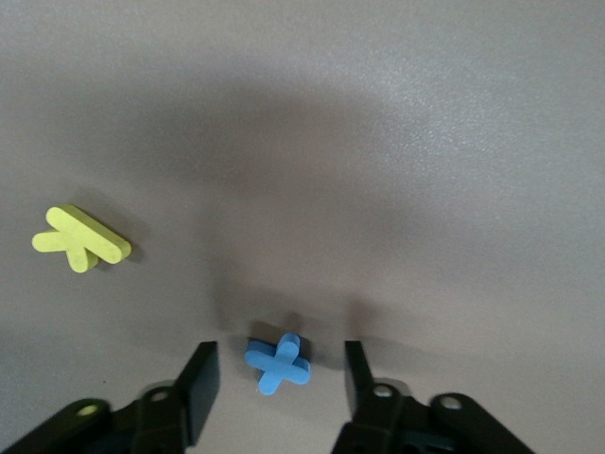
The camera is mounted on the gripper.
Could you work out the distance between the yellow letter seen at (x=80, y=239) and the spot at (x=569, y=182)? No need to be exact. Write numbers in words.
nineteen centimetres
Depth of the spot at (x=569, y=182) from the viewer? No need to be exact. Write numbers in words.
fourteen centimetres
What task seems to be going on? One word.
Grasping
What's the distance to the spot at (x=187, y=154) from the camera position? No need to be exact. Write numbers in words.
fourteen centimetres
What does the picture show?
A black gripper is positioned around a small blue X-shaped piece on a grey surface, with a yellow piece lying to the left.
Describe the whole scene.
Two black gripper fingers reach in from the bottom edge over a plain grey surface. A small blue piece shaped like an X lies between the fingertips, and a yellow piece with several rounded arms lies off to the left. Soft shadows fall across the surface.
